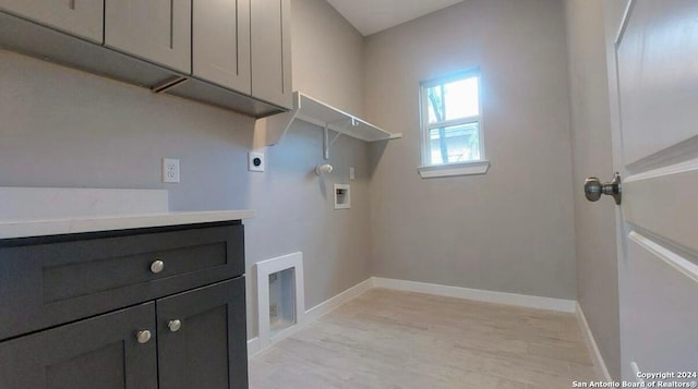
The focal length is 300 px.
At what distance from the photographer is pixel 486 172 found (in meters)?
2.66

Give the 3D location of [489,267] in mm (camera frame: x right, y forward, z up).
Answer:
(1223, 2641, -638)

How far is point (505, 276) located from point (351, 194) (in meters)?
1.53

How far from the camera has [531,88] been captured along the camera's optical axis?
8.11ft

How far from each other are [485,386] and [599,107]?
4.43 feet

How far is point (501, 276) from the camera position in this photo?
2.59 meters

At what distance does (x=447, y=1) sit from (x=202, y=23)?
7.71 feet

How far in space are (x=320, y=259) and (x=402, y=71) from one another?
2.04 metres

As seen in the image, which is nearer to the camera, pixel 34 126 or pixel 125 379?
pixel 125 379

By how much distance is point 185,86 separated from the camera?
1360 mm

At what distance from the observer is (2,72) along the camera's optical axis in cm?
97

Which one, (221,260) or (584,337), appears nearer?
(221,260)

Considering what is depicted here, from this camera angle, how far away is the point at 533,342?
6.10 ft

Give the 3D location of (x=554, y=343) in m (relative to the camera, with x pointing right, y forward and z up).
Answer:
(1.25, 1.83, -0.91)

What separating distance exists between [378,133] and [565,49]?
1.58 m

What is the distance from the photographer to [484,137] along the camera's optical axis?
2.68 meters

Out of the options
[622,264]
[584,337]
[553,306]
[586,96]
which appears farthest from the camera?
[553,306]

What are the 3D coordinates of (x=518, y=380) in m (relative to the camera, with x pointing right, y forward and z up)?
(0.83, 1.47, -0.91)

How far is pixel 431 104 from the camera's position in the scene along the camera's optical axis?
9.79ft

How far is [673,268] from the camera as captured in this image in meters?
0.38

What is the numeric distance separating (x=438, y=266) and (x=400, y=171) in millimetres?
991

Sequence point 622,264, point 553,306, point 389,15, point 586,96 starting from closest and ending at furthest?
point 622,264, point 586,96, point 553,306, point 389,15

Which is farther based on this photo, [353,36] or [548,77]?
[353,36]
